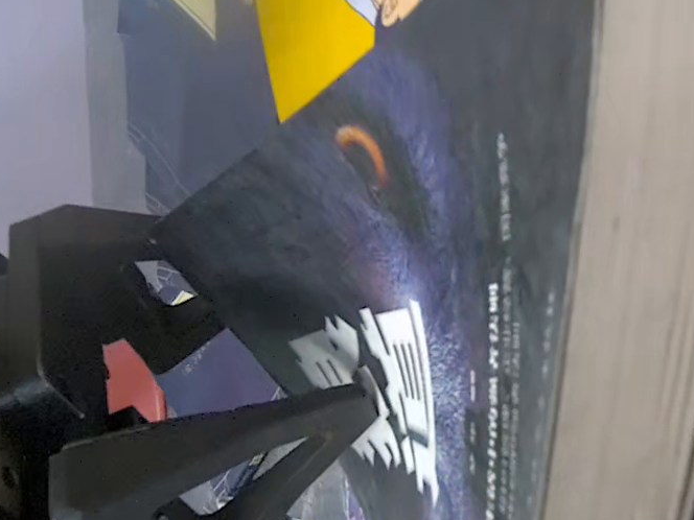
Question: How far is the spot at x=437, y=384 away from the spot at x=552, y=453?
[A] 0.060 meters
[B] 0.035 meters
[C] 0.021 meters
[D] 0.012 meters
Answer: A

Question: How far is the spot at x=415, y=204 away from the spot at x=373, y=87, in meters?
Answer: 0.020 meters

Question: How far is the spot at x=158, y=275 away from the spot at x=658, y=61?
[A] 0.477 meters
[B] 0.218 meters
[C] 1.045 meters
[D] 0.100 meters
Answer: B

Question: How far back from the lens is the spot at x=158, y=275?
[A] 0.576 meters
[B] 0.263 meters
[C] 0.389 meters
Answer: B

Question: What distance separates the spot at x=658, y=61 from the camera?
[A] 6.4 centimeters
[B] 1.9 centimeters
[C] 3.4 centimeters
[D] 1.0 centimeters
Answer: A

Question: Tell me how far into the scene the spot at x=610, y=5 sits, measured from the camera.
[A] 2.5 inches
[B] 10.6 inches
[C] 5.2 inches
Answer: A

